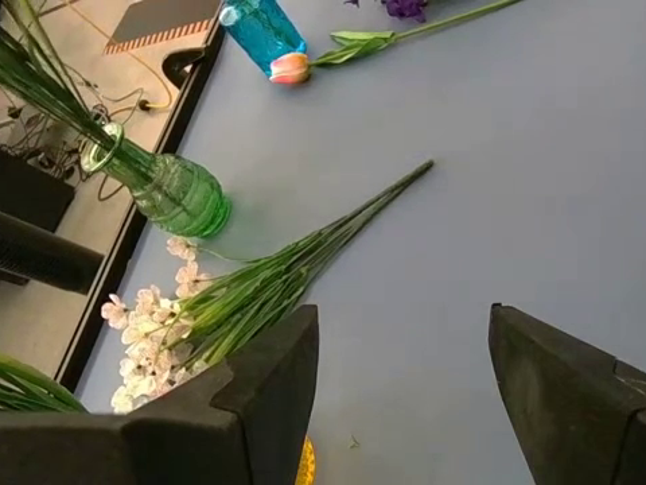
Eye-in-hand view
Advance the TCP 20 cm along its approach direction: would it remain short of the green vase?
Yes.

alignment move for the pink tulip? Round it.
Left by 10 cm and up by 8 cm.

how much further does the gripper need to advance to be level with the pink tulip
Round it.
42 cm.

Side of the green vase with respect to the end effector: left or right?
Left.

